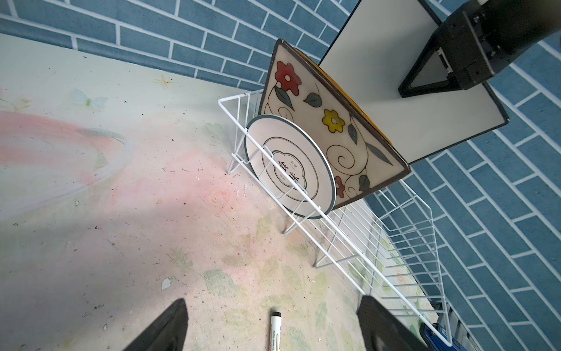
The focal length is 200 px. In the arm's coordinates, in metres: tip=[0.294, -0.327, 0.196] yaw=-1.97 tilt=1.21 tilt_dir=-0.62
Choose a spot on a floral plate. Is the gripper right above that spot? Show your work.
Floral plate: at (328, 121)
Going straight down, the gripper lands at: (183, 340)
Offset right in the picture ~ 0.088 m
Offset up in the picture ~ 0.214 m
Picture right, in the arm's axes = (cos(yaw), sin(yaw)) = (cos(-1.97), sin(-1.97)) = (-0.389, -0.921)
Picture up, in the arm's axes = (-sin(yaw), cos(yaw)) = (0.921, -0.389)
Move = offset right * picture right + offset up * picture up = 0.088 * (-0.389, -0.921) + 0.214 * (0.921, -0.389) = (0.163, -0.164) m
New position = tip + move = (0.294, -0.327) + (0.163, -0.164) = (0.457, -0.491) m
Distance to move = sqrt(0.163**2 + (-0.164)**2) = 0.231 m
Lined up (within 0.02 m)? 0.231 >= 0.02, so no
